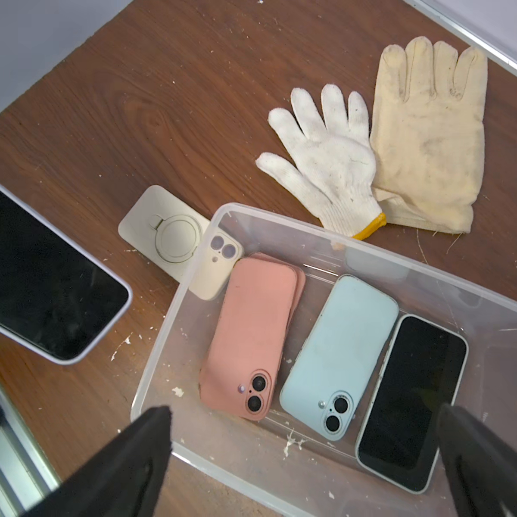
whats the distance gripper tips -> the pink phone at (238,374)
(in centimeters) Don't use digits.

Twenty-one centimetres

